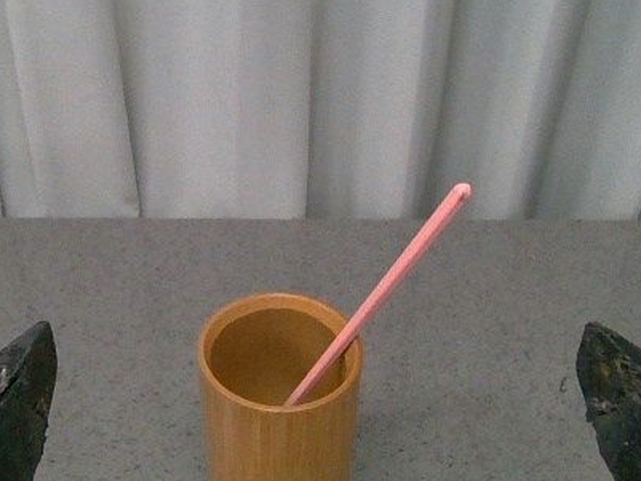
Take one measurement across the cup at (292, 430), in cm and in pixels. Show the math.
True size ~ 7.1 cm
Opposite edges: (205, 430), (354, 430)
Size in the image = 354 - 205 = 149 px
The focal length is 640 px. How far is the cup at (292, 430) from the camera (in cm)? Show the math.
Distance from the camera = focal length * true size / size in the image = 640 * 7.1 / 149 = 30.5 cm
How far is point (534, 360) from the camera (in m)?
0.478
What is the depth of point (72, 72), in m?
0.560
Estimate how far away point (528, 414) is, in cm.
43.3
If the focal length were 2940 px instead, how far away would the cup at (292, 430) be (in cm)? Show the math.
Distance from the camera = focal length * true size / size in the image = 2940 * 7.1 / 149 = 140.1 cm
